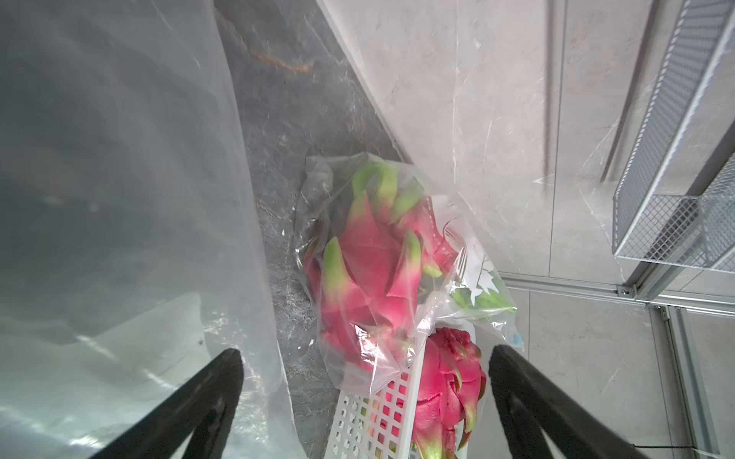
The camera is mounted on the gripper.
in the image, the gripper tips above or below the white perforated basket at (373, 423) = Above.
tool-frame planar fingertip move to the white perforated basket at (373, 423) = 0.7 cm right, then 18.9 cm down.
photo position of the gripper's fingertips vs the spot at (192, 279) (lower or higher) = Lower.
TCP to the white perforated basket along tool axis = 7.6 cm.
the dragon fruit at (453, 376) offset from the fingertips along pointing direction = 13.1 cm.
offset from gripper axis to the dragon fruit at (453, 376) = 10.3 cm right, then 20.7 cm down.
